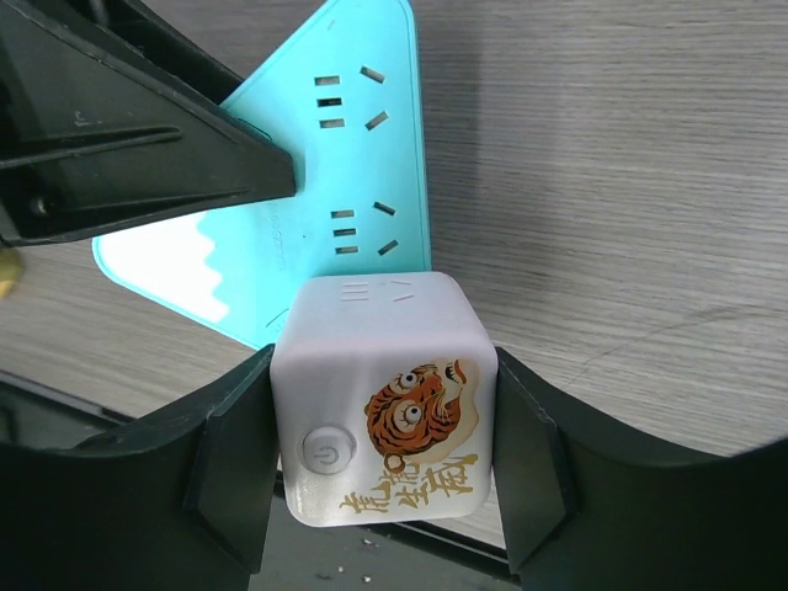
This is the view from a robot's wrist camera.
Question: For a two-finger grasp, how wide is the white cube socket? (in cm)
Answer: 5.2 centimeters

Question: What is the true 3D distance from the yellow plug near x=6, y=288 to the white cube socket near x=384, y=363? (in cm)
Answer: roughly 36.8 centimeters

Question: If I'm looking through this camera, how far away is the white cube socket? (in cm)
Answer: I'd say 11.3 centimeters.

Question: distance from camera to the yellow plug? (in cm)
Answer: I'd estimate 34.9 centimeters.

